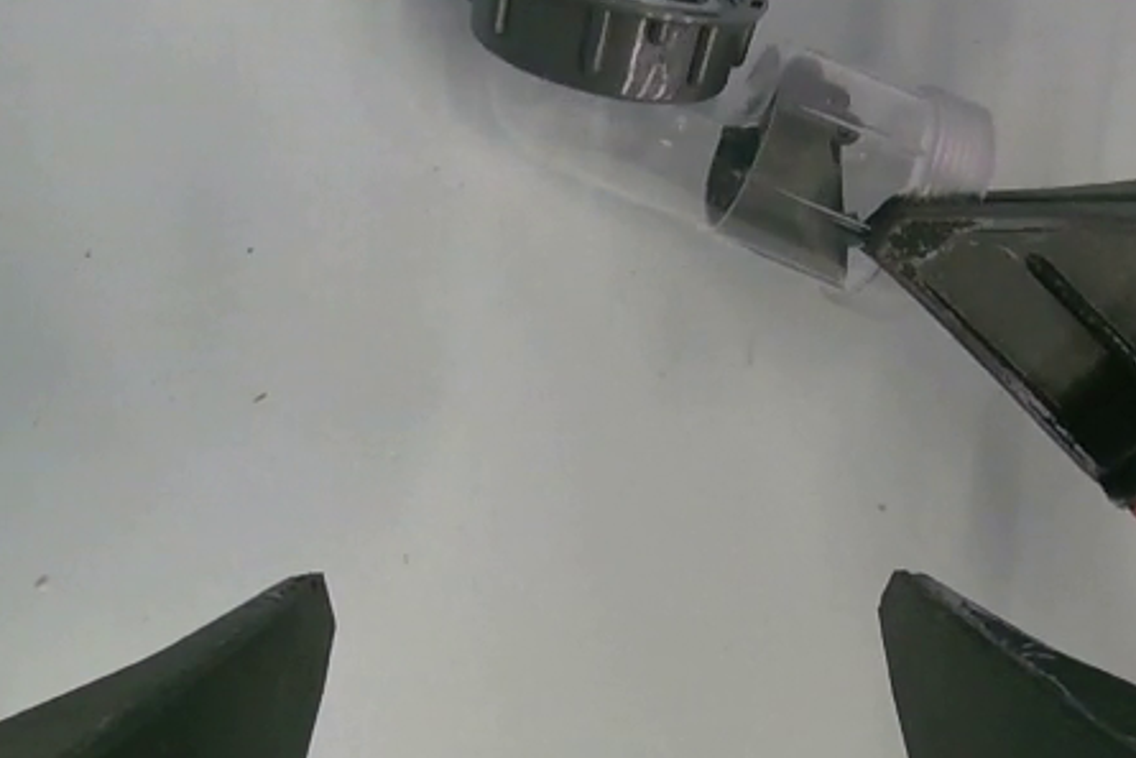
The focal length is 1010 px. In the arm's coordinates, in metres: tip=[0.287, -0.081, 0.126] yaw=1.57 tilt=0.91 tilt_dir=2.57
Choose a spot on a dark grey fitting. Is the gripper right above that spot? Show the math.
Dark grey fitting: pixel (613, 16)
Where the gripper would land: (333, 480)
Error right in the picture ≈ 0.045 m
Error up in the picture ≈ 0.101 m
Picture right, in the arm's axes = (cos(yaw), sin(yaw)) = (cos(1.57), sin(1.57)) = (0.001, 1.000)
Picture up, in the arm's axes = (-sin(yaw), cos(yaw)) = (-1.000, 0.001)
Move = error right * picture right + error up * picture up = 0.045 * (0.001, 1.000) + 0.101 * (-1.000, 0.001) = (-0.101, 0.045) m
Target = tip + move = (0.287, -0.081) + (-0.101, 0.045) = (0.186, -0.036) m
Length of the move = sqrt((-0.101)^2 + 0.045^2) = 0.111 m
Lined up (within 0.02 m)? 0.111 >= 0.02, so no
